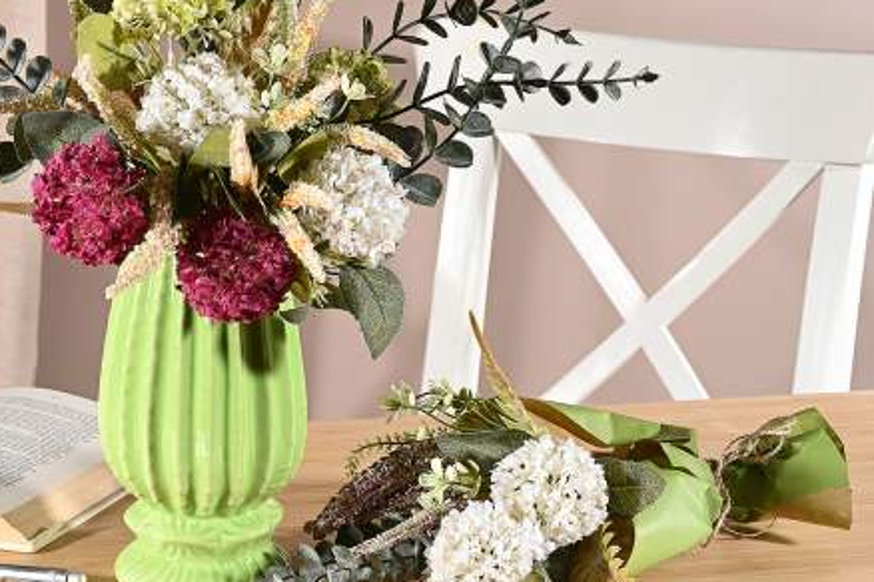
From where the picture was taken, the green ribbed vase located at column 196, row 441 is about 1.68 m away.
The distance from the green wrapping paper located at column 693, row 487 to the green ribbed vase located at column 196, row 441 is 0.32 m.
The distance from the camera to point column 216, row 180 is 1.63 m.
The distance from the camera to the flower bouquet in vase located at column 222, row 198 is 1.63 m.
